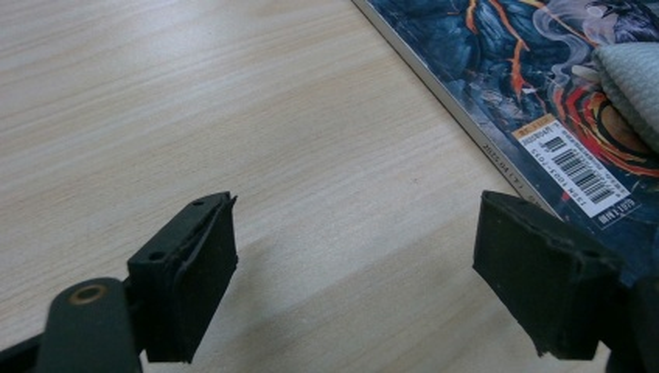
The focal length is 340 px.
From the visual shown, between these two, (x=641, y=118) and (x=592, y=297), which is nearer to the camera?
(x=592, y=297)

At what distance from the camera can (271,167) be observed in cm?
13.0

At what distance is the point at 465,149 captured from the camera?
0.14 m

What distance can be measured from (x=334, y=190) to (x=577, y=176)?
0.288ft

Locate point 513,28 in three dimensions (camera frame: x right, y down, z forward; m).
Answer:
(0.086, -0.074, 0.156)

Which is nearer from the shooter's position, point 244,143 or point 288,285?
point 288,285

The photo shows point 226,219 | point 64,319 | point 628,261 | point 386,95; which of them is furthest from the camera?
point 386,95

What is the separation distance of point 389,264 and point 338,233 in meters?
0.02

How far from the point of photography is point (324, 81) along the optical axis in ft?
0.49

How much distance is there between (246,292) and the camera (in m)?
0.11

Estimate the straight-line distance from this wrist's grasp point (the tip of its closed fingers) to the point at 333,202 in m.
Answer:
0.01

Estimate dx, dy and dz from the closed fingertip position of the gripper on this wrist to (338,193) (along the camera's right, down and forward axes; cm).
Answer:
(-0.6, -0.5, 1.2)

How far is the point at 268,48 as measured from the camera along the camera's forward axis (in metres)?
0.16

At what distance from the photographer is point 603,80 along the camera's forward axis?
0.14 m

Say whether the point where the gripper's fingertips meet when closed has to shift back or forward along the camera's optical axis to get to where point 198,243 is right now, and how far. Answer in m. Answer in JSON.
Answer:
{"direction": "back", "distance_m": 0.043}

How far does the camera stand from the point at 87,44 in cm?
15.6

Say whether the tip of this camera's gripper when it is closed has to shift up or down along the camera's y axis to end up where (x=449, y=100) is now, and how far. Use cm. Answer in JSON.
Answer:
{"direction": "up", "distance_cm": 4.3}

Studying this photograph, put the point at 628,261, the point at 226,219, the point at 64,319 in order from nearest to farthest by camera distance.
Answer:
the point at 64,319 → the point at 226,219 → the point at 628,261

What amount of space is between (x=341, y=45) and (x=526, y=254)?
125mm

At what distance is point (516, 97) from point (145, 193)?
0.491ft

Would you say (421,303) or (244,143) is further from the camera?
(244,143)

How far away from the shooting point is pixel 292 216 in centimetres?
12.1

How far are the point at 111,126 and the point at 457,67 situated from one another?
14.6 cm

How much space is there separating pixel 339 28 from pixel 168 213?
11.6 cm

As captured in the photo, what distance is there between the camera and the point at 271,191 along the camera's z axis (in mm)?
125

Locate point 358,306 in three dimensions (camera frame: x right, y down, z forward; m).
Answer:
(0.009, 0.038, 0.108)

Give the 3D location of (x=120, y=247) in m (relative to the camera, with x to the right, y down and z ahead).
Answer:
(-0.071, 0.021, 0.114)
